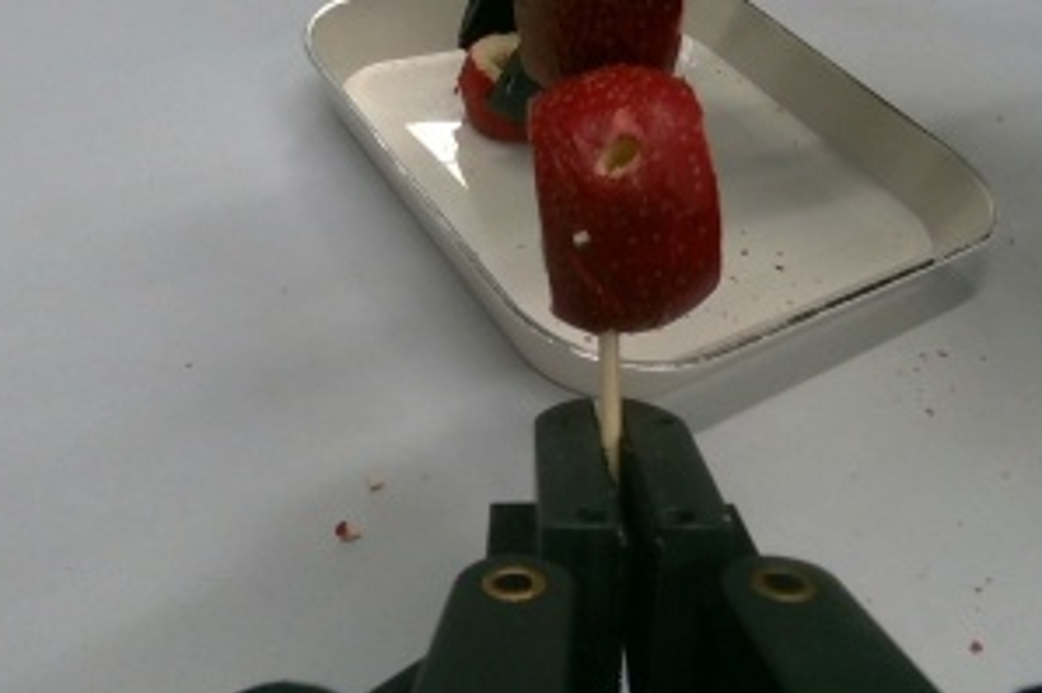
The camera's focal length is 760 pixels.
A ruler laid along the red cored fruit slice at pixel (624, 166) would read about 2.8 cm.
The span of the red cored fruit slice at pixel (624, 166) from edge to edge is 1.9 cm.
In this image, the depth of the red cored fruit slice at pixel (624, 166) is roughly 7.8 cm.
